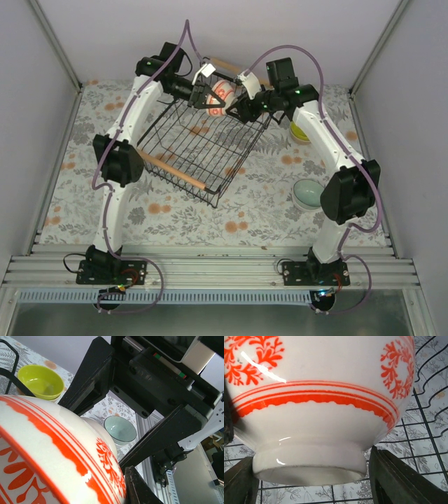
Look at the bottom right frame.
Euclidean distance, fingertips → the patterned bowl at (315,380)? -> about 5.1 centimetres
